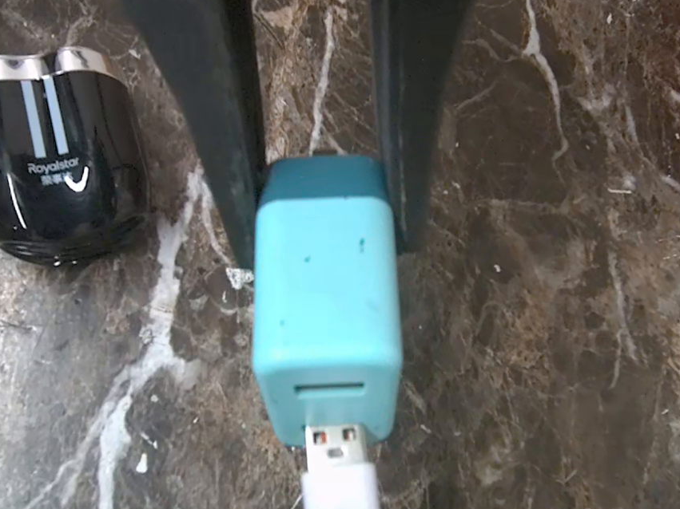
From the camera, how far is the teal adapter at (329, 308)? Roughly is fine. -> Roughly 9 centimeters.
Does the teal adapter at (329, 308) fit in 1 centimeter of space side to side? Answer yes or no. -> No.
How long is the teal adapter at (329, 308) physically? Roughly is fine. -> Roughly 5 centimeters.
